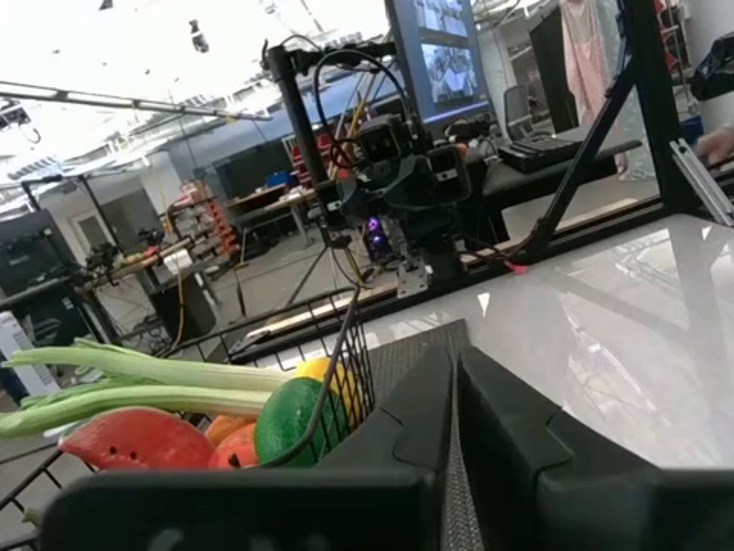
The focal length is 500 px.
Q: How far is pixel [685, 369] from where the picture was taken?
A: 333 mm.
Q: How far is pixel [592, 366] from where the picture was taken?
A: 374 mm.
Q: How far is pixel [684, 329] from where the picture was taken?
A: 365 mm.
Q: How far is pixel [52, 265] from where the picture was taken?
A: 3749 mm.
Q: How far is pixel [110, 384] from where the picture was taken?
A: 428 mm.
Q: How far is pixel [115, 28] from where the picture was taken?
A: 4062 mm.
